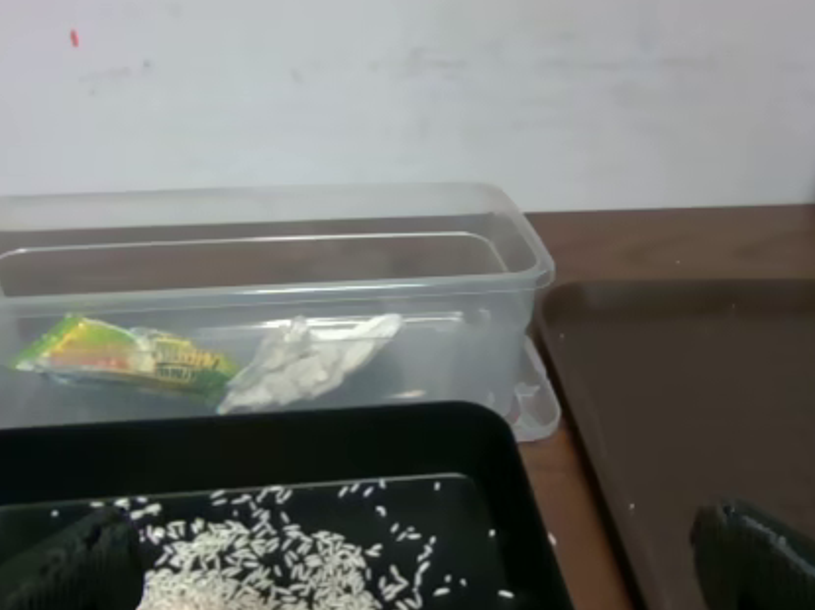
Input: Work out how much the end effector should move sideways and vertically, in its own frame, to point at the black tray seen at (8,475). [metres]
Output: It's 0.189 meters left and 0.128 meters down in the gripper's frame.
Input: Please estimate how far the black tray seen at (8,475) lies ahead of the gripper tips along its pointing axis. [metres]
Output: 0.161 meters forward.
